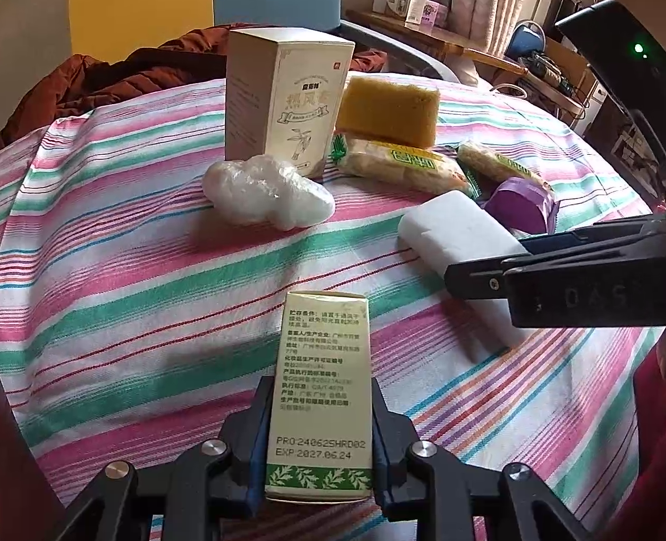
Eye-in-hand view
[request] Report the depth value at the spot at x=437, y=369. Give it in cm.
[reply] Approximately 14 centimeters
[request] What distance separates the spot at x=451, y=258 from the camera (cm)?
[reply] Approximately 16 centimeters
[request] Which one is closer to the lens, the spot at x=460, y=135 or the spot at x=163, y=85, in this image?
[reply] The spot at x=460, y=135
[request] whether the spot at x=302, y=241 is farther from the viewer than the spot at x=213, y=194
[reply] Yep
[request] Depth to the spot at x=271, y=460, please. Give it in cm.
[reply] Approximately 8 centimeters
